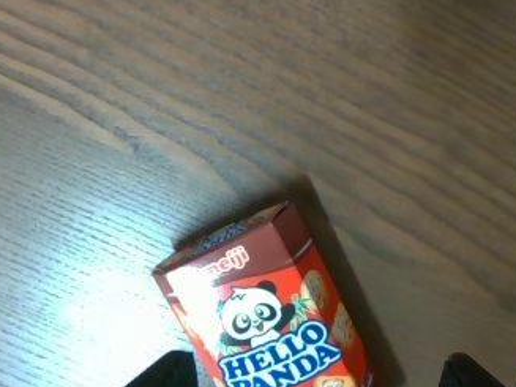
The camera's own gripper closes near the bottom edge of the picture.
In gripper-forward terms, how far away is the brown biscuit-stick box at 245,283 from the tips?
128 mm.
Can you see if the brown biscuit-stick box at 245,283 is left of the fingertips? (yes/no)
Yes.
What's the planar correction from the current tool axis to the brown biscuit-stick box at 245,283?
Left by 32 mm, down by 70 mm.
